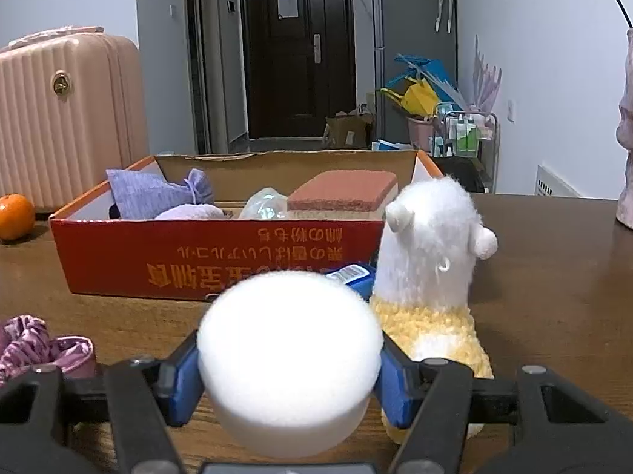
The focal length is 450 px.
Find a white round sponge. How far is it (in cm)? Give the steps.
Position in the image: (290, 347)
Endpoints: (199, 365), (380, 365)
Span in the image = 380 - 199 = 181 px
True span ≈ 4.6 cm
Depth = focal length · true span / span in the image = 450 · 4.6 / 181 = 11.4 cm
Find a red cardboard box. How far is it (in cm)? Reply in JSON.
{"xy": [172, 260], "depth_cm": 33.1}
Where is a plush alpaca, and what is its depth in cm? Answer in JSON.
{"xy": [435, 235], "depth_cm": 20.0}
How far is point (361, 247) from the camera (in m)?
0.31
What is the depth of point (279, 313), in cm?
11.7
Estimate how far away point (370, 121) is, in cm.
411.1
